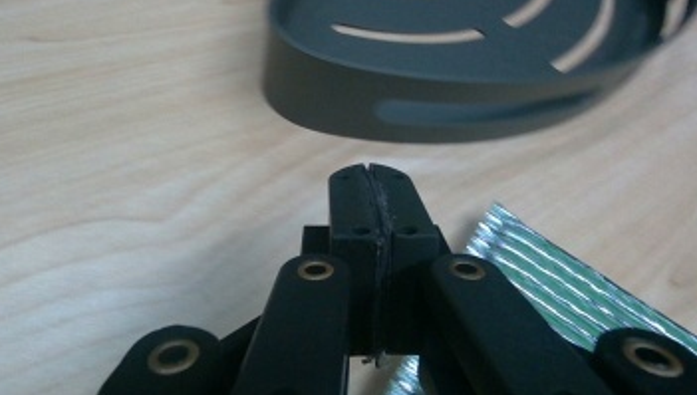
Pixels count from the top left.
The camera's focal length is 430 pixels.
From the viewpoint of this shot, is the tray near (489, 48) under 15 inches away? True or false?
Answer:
true
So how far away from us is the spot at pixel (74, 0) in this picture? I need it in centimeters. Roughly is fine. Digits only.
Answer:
20
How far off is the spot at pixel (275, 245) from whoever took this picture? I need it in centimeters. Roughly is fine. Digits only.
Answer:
16
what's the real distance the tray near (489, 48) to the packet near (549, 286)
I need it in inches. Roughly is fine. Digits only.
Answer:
5
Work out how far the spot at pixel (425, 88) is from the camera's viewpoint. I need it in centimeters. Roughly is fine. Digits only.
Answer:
16
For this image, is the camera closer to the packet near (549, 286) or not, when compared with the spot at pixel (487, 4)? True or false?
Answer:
true
